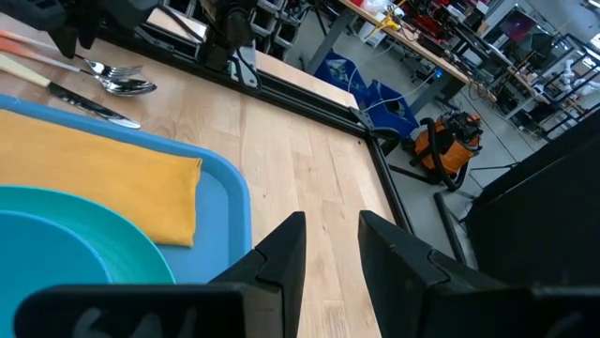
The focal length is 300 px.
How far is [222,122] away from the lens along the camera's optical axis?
0.48 m

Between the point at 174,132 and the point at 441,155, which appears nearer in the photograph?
the point at 174,132

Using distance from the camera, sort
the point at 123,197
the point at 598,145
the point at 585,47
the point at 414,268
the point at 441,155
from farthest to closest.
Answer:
1. the point at 585,47
2. the point at 441,155
3. the point at 598,145
4. the point at 123,197
5. the point at 414,268

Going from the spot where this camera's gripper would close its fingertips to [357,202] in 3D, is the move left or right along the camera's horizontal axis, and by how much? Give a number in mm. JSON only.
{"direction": "right", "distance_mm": 88}

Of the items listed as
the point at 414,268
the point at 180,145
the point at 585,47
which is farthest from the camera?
the point at 585,47

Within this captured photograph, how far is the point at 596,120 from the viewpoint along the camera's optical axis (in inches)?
83.16

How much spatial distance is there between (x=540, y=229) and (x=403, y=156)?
44.38 inches

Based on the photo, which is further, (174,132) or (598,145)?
(598,145)

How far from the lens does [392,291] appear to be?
0.07 metres

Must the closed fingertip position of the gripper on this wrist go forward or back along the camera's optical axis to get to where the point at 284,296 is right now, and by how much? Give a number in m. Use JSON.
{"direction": "back", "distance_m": 0.051}

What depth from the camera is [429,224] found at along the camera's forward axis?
222.7 cm

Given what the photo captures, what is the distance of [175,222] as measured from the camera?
329 mm

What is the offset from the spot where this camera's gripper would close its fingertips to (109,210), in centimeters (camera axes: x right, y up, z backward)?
(-18.4, -1.8, -16.1)

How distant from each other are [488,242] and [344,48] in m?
2.49

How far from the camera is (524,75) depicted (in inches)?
188.26

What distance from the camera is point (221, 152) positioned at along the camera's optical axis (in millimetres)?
437

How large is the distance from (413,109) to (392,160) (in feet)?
2.75

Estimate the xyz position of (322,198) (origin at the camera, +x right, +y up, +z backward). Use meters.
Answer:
(0.034, -0.045, -0.490)

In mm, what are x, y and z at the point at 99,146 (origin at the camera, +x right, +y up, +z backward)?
(-225, 26, -333)

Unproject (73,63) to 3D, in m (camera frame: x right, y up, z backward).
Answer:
(-0.303, 0.142, -0.395)

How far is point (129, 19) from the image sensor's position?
35.6cm

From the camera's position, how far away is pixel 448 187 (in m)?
2.71

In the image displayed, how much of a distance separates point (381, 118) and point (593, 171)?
4.806ft

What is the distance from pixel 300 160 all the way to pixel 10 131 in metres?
0.36

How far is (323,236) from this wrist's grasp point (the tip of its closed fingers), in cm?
34.0

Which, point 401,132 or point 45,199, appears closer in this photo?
point 45,199

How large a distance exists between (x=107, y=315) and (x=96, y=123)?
1.222 feet
